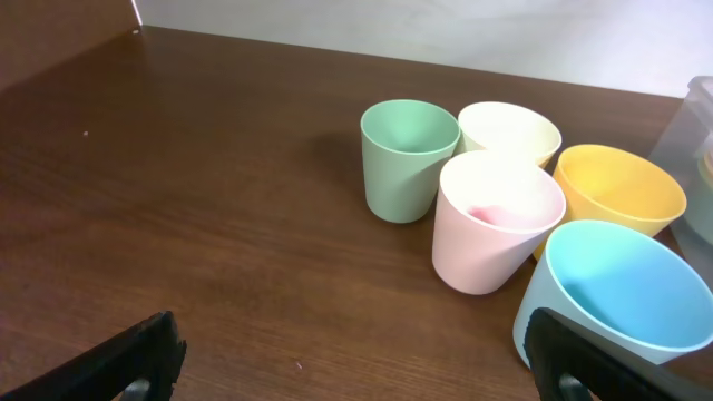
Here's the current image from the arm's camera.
**Question:** A caption banner slides in from one edge of the photo. From which edge, bottom or top, must it come to cover the green cup at column 409, row 128 before the soft pink plastic cup at column 501, row 205?
**Answer:** top

**Question:** Which side of the frame should the arm head for if it wants to touch the round blue plastic cup at column 613, row 279: left or right?
**Answer:** right

**Question:** If the gripper moves left in the camera's view, relative to the round blue plastic cup at column 613, row 279 is it heading away from it or toward it?
**Answer:** away from it

**Question:** With y measured downward from the top of the image, whose center has the lower y number, the soft pink plastic cup at column 501, row 205 or the round blue plastic cup at column 613, row 279?
**Answer:** the soft pink plastic cup

**Question:** Would the test x < width / 2 evaluate to true for the soft pink plastic cup at column 501, row 205?
**Answer:** no

**Question:** When packing items in order from the camera's right side to its left side, would the gripper be packed after the green cup at column 409, row 128?
**Answer:** yes

